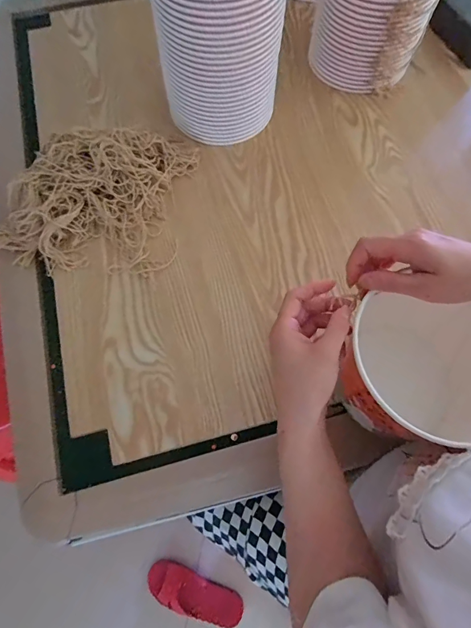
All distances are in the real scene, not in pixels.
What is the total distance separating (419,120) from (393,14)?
6.18 inches

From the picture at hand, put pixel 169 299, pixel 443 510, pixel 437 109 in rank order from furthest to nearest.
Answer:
pixel 437 109 > pixel 169 299 > pixel 443 510

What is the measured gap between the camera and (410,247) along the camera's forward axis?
0.317m

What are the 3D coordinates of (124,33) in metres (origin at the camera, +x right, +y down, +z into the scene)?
(-0.199, -0.502, 0.682)

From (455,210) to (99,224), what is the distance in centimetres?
49.8

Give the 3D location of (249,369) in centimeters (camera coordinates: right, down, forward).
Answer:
(1.6, 6.7, 45.9)

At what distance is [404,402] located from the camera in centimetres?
46.3

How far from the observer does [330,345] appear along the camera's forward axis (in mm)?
326

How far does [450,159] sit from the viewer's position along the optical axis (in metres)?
0.575

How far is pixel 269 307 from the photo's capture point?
19.14 inches

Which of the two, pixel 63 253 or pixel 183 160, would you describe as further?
pixel 183 160

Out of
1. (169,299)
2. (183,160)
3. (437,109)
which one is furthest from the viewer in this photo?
(437,109)

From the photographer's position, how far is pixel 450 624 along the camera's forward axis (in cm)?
18.9

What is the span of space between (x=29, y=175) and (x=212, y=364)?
0.344m

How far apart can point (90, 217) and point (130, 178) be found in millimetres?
75

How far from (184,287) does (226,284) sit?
0.055 metres

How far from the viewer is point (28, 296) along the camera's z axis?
19.15 inches

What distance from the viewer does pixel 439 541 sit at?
0.233m

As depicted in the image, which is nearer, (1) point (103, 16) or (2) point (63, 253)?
(2) point (63, 253)

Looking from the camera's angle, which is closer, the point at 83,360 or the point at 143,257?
the point at 83,360

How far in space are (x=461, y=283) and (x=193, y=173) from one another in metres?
0.389

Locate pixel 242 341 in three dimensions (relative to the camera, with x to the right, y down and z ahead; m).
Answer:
(0.008, 0.034, 0.473)

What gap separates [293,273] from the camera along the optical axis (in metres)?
0.502
